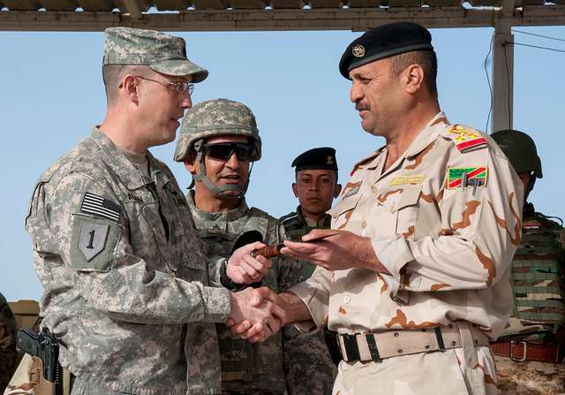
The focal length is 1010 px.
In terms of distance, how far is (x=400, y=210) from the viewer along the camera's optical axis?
441 cm

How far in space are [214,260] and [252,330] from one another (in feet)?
2.04

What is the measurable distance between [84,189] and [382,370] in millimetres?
1504

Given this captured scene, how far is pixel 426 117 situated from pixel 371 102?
0.27 m

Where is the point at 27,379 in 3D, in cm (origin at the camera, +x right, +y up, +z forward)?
(-123, -88, 491)

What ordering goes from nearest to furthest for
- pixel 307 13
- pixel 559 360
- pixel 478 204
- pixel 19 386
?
1. pixel 478 204
2. pixel 19 386
3. pixel 559 360
4. pixel 307 13

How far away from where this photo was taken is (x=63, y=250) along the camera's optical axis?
434 cm

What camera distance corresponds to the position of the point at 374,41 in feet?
15.5

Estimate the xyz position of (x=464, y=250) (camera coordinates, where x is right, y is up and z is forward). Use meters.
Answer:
(0.74, -0.21, 4.11)

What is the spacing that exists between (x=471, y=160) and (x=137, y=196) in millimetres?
1510

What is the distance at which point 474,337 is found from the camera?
429cm

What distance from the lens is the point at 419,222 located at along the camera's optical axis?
4355mm

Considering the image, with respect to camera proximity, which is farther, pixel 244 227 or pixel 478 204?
pixel 244 227

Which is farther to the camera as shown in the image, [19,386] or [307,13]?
[307,13]

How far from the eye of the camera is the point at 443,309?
421cm

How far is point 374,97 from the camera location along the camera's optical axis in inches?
185

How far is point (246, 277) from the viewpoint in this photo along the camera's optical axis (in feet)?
16.4

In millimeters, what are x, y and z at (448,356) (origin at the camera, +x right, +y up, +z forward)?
(691, -663, 4234)

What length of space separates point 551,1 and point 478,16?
0.62m

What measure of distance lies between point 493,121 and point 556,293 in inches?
88.5

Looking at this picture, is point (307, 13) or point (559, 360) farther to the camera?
point (307, 13)

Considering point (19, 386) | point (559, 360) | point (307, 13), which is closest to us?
point (19, 386)

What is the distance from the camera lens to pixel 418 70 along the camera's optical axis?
4617mm
